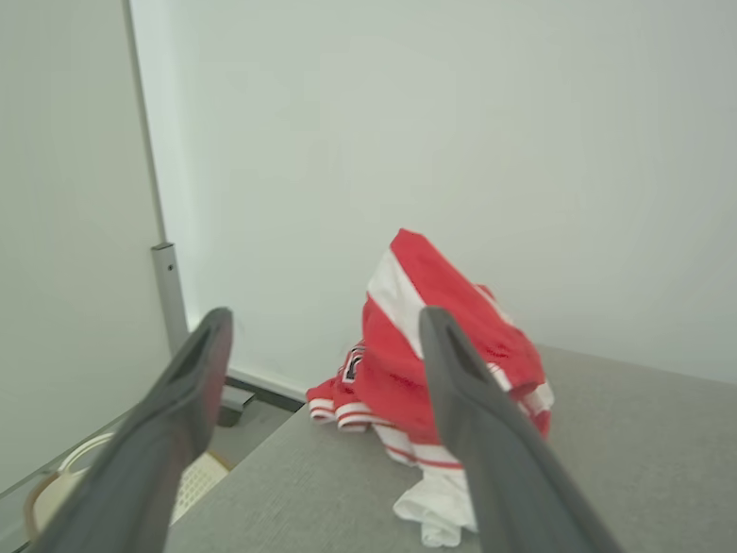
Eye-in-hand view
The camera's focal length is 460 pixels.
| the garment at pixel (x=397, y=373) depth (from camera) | 31.0 cm. |
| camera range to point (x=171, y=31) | 85.9 cm. |
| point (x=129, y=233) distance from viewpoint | 79.5 cm. |
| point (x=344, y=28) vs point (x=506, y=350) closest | Point (x=506, y=350). |
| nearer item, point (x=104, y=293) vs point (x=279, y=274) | Point (x=104, y=293). |
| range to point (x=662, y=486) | 31.2 cm. |
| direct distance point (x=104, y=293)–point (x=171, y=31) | 51.4 cm. |
